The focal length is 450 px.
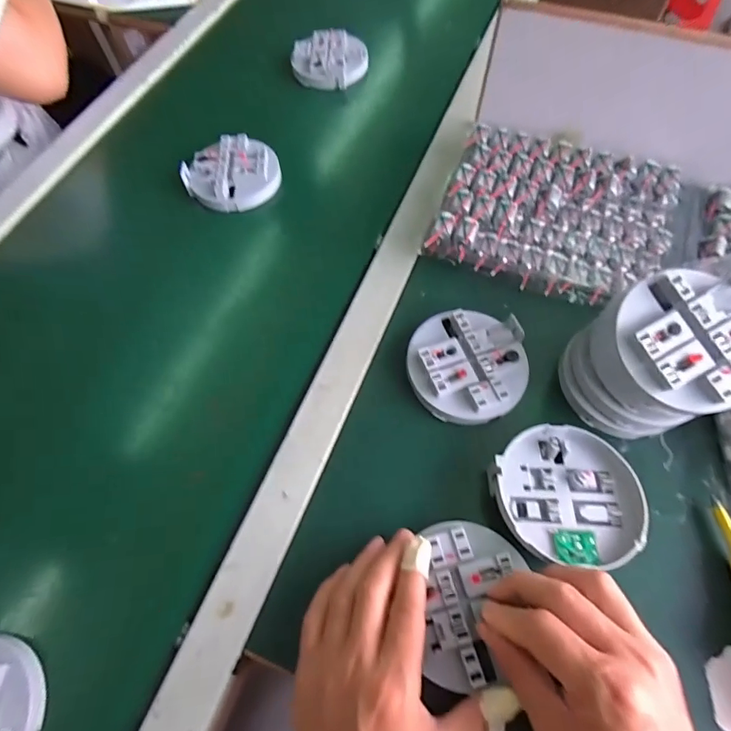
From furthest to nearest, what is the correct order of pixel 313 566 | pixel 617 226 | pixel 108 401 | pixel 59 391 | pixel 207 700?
1. pixel 108 401
2. pixel 59 391
3. pixel 617 226
4. pixel 313 566
5. pixel 207 700

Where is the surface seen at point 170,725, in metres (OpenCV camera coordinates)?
(-0.127, 0.235, 0.292)

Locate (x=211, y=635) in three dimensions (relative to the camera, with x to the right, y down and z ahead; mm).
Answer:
(-109, 190, 316)

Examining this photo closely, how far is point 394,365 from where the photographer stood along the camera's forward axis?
1.344ft

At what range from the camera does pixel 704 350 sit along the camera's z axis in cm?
30.9

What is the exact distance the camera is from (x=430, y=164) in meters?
0.517

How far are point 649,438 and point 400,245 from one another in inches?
11.41

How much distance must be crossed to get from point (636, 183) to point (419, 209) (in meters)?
0.226

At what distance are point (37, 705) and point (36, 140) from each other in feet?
2.648

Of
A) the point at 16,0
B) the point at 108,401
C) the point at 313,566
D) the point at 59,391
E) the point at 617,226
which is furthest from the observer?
the point at 108,401

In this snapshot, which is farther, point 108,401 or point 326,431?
point 108,401

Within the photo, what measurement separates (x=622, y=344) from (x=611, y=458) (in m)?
0.092

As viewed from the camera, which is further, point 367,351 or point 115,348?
point 115,348

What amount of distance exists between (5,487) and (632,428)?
2.856ft

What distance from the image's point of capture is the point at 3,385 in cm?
68.3

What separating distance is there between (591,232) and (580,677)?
1.274 feet

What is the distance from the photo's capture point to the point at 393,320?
1.407 feet

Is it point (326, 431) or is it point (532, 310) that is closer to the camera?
point (326, 431)

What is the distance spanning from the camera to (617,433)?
37.0 centimetres

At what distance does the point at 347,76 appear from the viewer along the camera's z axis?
0.600 m

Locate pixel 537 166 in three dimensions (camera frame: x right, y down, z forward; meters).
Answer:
(0.179, -0.208, 0.467)

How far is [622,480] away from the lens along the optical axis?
0.342 metres

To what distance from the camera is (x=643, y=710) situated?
0.224 meters
